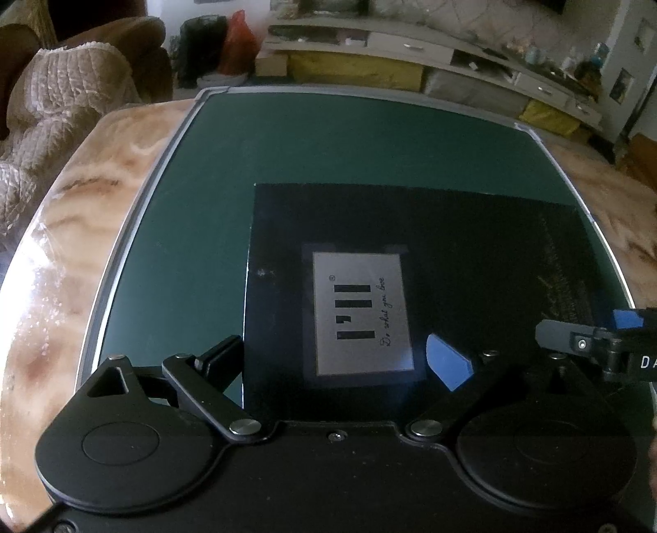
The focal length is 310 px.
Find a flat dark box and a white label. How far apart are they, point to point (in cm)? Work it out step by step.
Flat dark box: at (472, 246), depth ≈ 16.0 cm
White label: at (361, 312), depth ≈ 14.1 cm
Difference across the image ≈ 7.2 cm
Depth difference = 16.0 − 14.1 = 1.9 cm
Straight-line distance = √(difference across the image² + depth difference²) = √(7.2² + 1.9²) = 7.4 cm
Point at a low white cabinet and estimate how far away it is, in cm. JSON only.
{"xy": [410, 45], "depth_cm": 121.7}
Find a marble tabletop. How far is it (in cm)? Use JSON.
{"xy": [82, 197], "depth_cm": 25.6}
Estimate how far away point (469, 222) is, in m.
0.168
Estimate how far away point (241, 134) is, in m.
0.307
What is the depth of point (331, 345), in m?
0.134
